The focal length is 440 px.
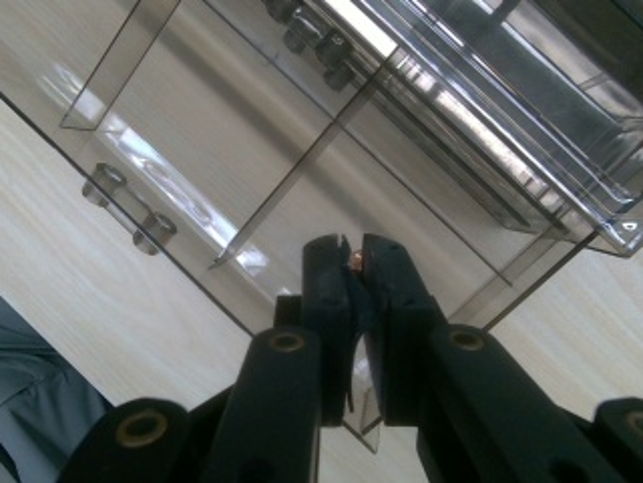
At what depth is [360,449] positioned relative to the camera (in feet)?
0.771

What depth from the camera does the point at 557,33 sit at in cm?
19.6

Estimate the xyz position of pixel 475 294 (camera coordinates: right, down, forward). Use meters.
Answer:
(0.052, 0.018, 0.150)

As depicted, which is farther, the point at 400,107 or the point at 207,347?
the point at 207,347

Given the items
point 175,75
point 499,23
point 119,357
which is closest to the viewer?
point 499,23

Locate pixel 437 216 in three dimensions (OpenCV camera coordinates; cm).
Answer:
(5.6, -1.2, 21.5)

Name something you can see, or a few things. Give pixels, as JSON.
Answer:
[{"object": "clear compartment box", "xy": [187, 129]}]

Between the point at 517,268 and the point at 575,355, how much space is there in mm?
112

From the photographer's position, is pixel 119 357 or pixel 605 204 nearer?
pixel 605 204

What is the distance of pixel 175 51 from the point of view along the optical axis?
0.220 m

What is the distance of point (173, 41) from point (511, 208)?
187 millimetres

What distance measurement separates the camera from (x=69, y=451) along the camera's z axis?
1.010 ft

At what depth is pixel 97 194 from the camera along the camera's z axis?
0.145m

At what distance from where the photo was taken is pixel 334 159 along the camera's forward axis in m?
0.217

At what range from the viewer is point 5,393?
0.285m

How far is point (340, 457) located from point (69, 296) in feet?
0.579

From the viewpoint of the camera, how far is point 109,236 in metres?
0.237

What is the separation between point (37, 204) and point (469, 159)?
0.233 m
